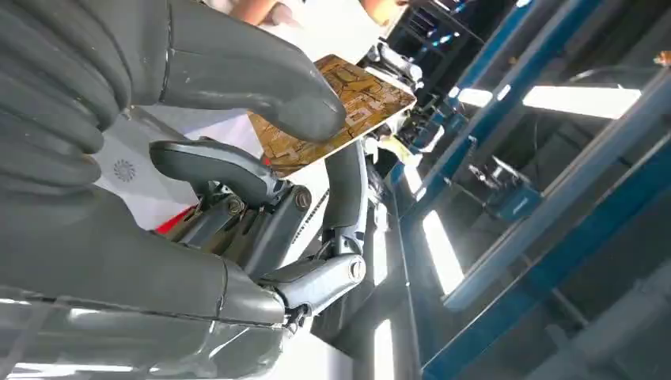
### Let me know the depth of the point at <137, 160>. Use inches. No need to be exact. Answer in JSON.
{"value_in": 54}

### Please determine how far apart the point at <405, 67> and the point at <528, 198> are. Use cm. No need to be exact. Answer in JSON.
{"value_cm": 112}

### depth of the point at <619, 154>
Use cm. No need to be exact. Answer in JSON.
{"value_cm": 207}

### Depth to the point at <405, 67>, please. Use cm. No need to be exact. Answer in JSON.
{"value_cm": 218}

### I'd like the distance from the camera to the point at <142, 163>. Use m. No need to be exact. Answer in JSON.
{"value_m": 1.37}

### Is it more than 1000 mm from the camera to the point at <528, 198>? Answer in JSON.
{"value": true}

